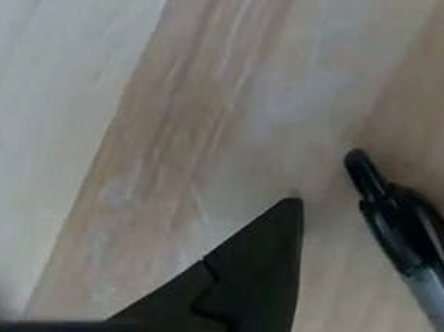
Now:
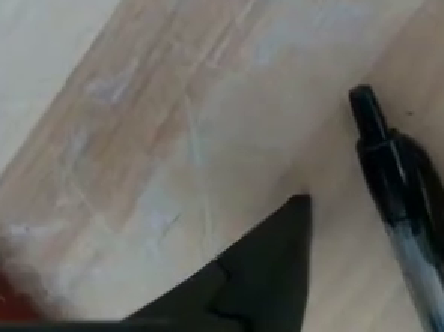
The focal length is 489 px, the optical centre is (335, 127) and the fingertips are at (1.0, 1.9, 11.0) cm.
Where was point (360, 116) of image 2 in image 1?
[358, 182]
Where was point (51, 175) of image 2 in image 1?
[83, 274]
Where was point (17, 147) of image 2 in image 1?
[48, 256]
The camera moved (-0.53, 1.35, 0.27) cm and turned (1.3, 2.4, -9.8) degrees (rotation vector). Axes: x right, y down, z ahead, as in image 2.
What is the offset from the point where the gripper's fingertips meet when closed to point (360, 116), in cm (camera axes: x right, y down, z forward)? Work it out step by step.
Same point in image 1: (358, 182)
Lens distortion: small
With the camera's turn undone = (358, 182) rotated by (-1.3, -2.4, 9.8) degrees = (327, 195)
Parallax in y = 195 - 116 = 79 px
Pixels from centre = 195 - 127 = 68 px
Depth = (focal length · move down - pixels from centre · move ahead) / parallax = (489 · 1.35 - 68 · 0.27) / 79 = (660.15 - 18.36) / 79 = 641.79 / 79 = 8.1 cm
Right of the camera = (x - centre x) · depth / focal length = (360 - 335) · 8.1 / 489 = 0.4 cm
Down from the camera = (y - centre y) · depth / focal length = (116 - 127) · 8.1 / 489 = -0.2 cm
Offset = (right, down, depth) - fingertips = (0.4, -0.2, 8.1) - (1.0, 1.9, 11.0) = (-0.6, -2.1, -2.9) cm
Between the fingers? no
